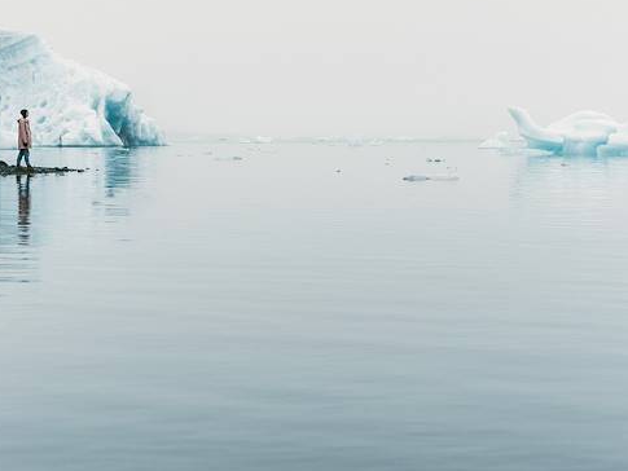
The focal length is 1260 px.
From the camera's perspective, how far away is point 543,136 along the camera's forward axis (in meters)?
76.0

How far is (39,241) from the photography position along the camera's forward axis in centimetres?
1854

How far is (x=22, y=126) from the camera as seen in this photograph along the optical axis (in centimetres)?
4064

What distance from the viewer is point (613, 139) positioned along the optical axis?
74.2 metres

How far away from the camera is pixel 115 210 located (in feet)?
86.9

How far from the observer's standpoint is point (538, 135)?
7594 centimetres

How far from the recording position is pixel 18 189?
3356 centimetres

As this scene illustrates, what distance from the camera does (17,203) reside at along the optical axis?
2725cm

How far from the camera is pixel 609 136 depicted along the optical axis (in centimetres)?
7480
